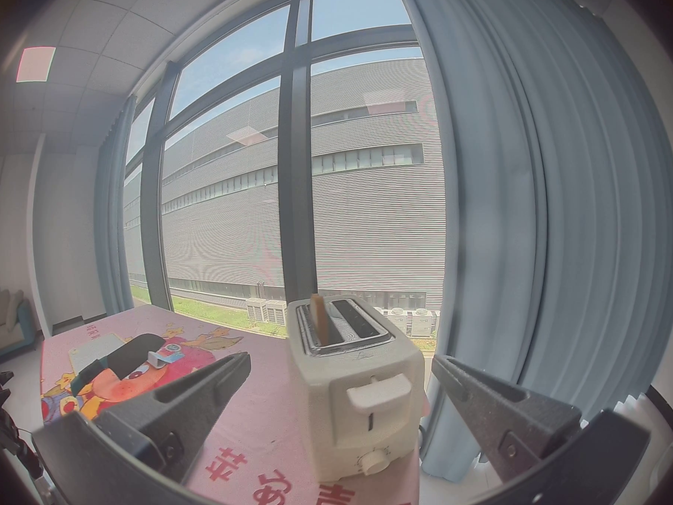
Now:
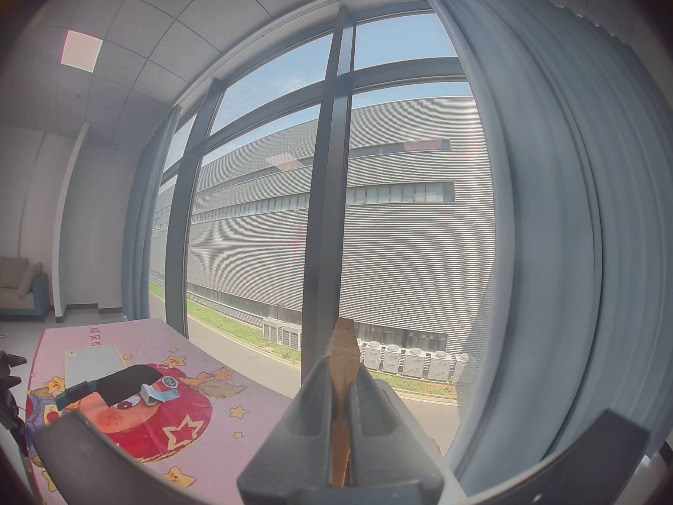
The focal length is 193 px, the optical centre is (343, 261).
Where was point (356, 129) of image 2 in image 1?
[318, 95]
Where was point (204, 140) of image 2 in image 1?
[164, 125]
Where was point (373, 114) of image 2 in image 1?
[334, 79]
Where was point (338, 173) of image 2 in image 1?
[303, 143]
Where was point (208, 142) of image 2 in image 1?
[168, 127]
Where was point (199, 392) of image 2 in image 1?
[201, 349]
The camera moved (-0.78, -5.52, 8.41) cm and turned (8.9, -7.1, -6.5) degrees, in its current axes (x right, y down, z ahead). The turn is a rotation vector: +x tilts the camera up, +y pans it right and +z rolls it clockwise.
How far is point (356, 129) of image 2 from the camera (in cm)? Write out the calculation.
In image 1: (318, 95)
Lens distortion: too large to triangulate
Estimated depth ≈ 67.7 cm
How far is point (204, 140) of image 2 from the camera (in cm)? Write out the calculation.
In image 1: (164, 125)
Lens distortion: too large to triangulate
Estimated depth ≈ 129.3 cm
